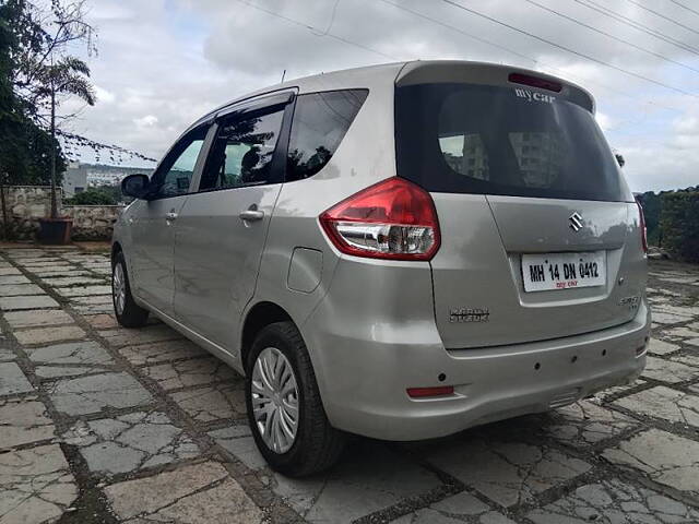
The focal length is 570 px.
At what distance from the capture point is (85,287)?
6633 mm

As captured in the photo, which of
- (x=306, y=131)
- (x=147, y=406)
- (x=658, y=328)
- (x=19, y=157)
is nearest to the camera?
(x=306, y=131)

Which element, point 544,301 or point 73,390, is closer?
point 544,301

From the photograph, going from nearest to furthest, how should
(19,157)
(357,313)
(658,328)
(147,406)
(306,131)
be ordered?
(357,313)
(306,131)
(147,406)
(658,328)
(19,157)

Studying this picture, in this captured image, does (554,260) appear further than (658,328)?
No

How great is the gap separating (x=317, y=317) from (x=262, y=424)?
71 cm

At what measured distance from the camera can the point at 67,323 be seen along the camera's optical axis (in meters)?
4.91

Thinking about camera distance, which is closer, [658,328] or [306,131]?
[306,131]

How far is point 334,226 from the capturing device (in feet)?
6.79

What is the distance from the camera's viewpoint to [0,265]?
8.09 metres

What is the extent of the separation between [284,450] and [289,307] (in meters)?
0.60

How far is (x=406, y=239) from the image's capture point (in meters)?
1.95

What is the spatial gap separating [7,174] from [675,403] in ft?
39.5

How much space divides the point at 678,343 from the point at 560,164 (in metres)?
3.28

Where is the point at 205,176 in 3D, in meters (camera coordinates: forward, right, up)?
(3.28, -0.82, 0.49)

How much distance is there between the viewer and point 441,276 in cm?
196

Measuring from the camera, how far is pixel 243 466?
2469 millimetres

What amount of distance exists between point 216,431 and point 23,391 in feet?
4.28

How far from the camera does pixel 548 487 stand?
2.37 m

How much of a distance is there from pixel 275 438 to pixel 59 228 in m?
10.2

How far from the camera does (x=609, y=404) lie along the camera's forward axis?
335 cm

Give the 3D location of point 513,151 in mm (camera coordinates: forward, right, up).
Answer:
(2232, 639, 431)

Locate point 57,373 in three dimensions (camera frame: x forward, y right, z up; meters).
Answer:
(3.60, -1.83, -0.70)
